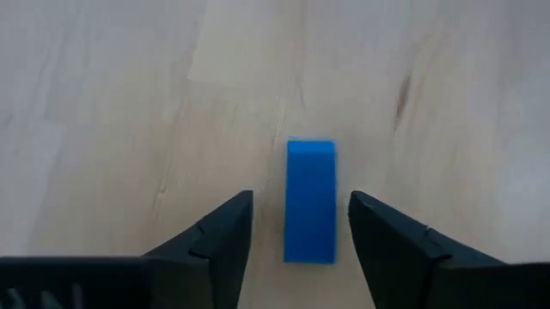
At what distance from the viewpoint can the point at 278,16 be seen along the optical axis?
0.129m

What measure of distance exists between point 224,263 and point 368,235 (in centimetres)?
4.5

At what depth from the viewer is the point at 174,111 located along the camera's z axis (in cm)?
12.0

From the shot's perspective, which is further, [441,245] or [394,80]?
[394,80]

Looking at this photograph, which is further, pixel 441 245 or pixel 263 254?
pixel 263 254

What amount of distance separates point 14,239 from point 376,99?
15.9 cm

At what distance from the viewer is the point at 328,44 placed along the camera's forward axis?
12.7cm

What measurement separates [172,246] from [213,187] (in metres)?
0.052

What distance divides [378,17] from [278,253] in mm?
116

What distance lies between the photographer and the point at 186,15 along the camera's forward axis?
12.8 centimetres

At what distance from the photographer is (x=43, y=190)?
112 millimetres

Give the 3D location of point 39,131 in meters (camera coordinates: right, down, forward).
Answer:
(-0.101, -0.011, 0.117)

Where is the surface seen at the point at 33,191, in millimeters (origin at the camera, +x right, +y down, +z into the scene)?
(-100, 14, 112)

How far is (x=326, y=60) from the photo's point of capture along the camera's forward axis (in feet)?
0.412

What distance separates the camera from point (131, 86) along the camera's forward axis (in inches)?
4.78

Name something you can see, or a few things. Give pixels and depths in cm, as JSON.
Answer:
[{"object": "small blue rectangular eraser", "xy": [310, 200], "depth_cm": 10.8}]

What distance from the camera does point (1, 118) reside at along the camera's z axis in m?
0.117

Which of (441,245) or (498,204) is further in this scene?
(498,204)
